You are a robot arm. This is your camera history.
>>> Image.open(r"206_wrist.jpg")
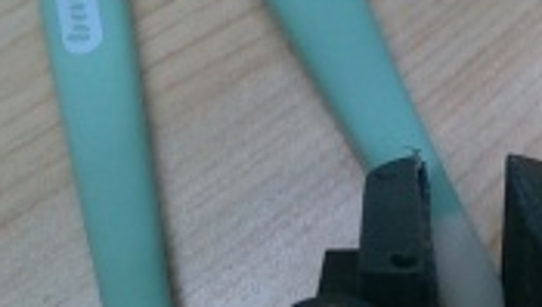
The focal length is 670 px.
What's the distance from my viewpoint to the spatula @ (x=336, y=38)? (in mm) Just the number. 121
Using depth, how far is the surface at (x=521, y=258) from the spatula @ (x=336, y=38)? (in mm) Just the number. 56
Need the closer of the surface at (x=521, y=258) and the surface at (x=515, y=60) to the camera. surface at (x=521, y=258)
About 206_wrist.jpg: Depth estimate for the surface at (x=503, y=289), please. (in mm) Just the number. 90
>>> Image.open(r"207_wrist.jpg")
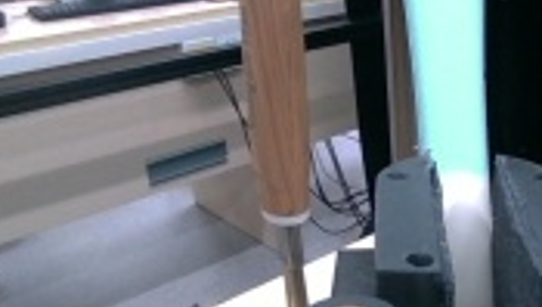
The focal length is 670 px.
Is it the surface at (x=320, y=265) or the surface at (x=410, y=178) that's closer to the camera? surface at (x=410, y=178)
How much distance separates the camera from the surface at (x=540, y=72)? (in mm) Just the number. 1221
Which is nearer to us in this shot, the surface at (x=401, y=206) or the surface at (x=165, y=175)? surface at (x=401, y=206)
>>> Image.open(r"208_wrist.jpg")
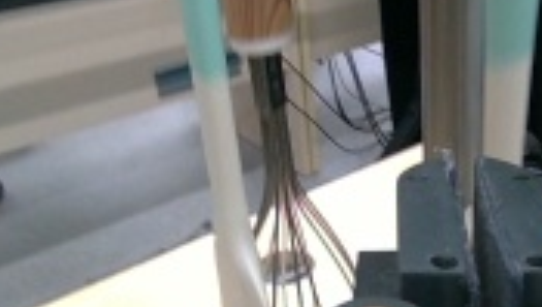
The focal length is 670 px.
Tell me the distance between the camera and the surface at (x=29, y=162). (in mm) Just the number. 2113
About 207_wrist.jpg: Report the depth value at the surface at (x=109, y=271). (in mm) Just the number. 1987
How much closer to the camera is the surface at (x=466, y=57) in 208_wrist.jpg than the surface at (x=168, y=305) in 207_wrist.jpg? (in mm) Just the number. 1639
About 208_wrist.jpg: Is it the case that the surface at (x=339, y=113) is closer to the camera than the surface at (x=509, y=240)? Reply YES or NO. NO
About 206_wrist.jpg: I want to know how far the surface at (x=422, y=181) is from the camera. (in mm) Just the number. 91
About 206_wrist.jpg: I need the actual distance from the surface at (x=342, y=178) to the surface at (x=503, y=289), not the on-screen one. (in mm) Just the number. 38
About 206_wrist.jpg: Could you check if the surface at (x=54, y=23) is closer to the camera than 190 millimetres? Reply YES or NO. YES
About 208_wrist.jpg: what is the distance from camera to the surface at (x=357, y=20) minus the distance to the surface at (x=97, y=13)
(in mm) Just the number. 284
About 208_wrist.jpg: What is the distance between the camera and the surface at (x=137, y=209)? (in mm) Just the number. 1813
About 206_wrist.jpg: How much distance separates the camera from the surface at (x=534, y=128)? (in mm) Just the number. 116
